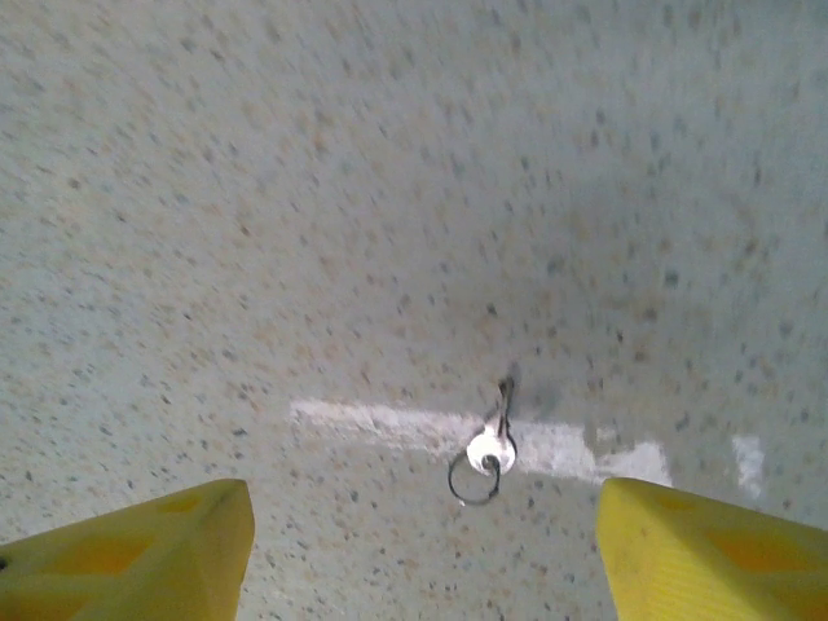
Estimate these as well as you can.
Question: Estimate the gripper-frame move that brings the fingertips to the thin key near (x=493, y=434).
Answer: Right: 2.1 centimeters, down: 2.6 centimeters and forward: 5.1 centimeters

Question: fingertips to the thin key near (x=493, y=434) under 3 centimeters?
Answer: No

